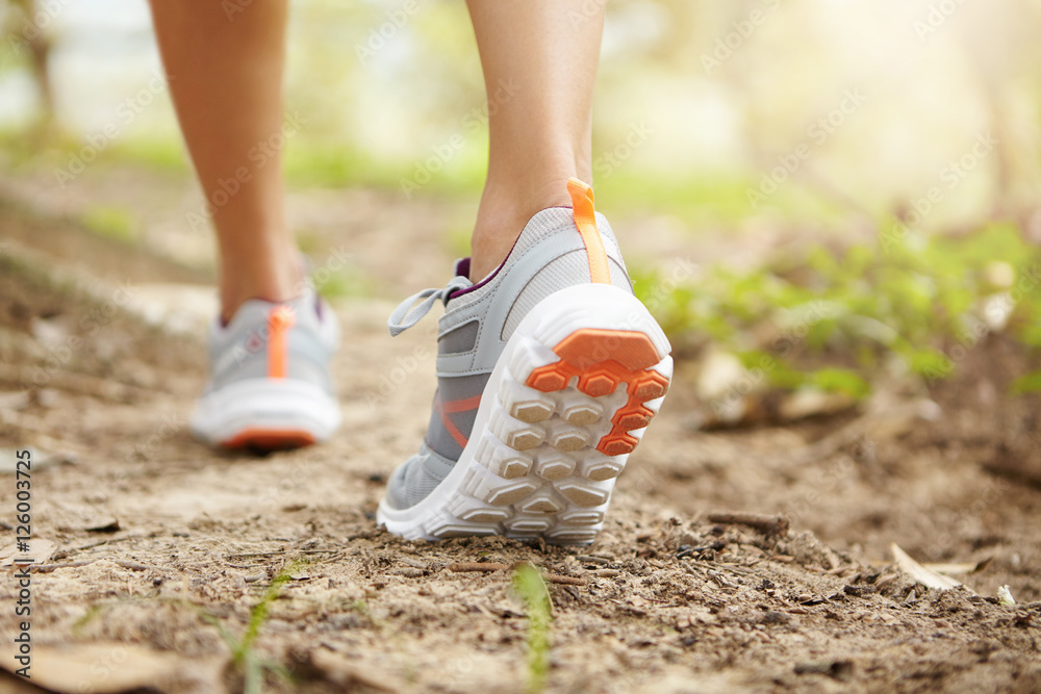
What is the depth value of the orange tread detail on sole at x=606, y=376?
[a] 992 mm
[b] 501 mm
b
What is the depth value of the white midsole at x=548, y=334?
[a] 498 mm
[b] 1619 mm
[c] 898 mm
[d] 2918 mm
a
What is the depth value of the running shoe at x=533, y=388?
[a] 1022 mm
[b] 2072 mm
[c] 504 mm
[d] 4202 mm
c
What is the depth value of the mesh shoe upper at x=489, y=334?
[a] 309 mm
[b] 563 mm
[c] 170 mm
b
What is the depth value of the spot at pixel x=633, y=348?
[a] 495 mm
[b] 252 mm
a
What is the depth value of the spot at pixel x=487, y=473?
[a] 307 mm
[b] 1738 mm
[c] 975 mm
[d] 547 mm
d
